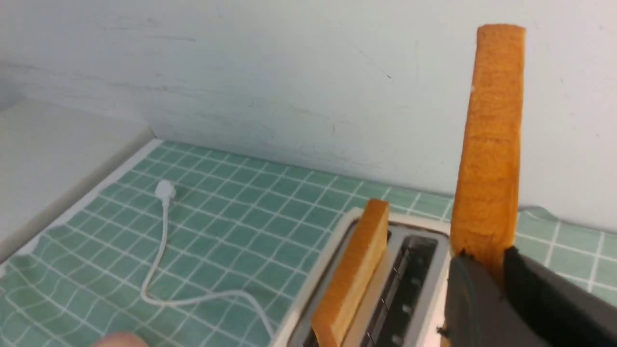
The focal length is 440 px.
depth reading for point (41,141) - 109.5cm
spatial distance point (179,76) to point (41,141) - 52.2cm
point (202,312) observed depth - 61.6cm
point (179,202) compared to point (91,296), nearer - point (91,296)
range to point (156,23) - 74.0cm
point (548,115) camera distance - 48.9cm
